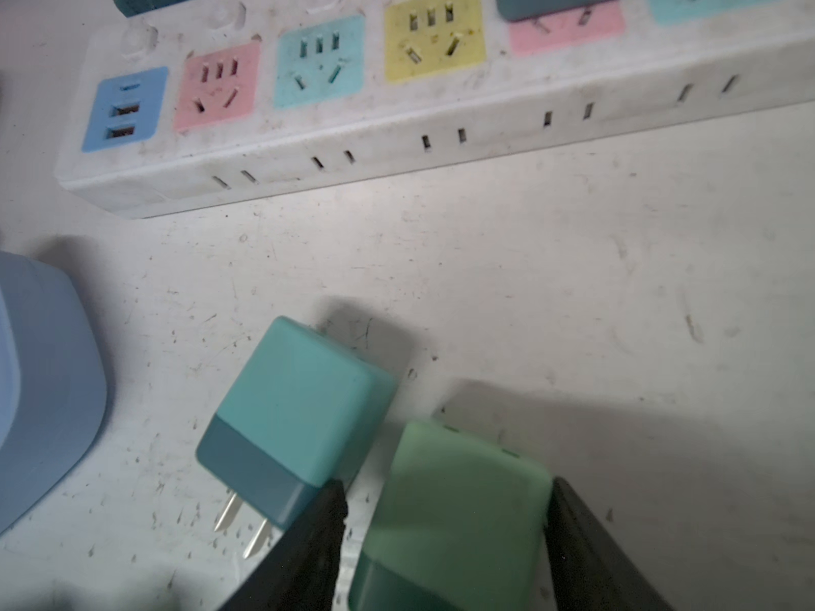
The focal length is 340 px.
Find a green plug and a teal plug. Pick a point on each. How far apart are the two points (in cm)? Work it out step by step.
Green plug: at (460, 508), depth ≈ 8.3 cm
Teal plug: at (301, 413), depth ≈ 9.6 cm
Gap in the image plane ≈ 4.7 cm
Depth gap = 9.6 - 8.3 = 1.3 cm
Distance = √(gap in the image plane² + depth gap²) = √(4.7² + 1.3²) = 4.9 cm
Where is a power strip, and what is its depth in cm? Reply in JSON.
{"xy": [434, 121], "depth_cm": 11.4}
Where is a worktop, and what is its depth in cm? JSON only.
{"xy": [699, 317], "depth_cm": 10.7}
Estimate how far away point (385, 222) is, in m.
0.137
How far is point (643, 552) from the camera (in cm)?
9.5
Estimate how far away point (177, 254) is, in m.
0.153
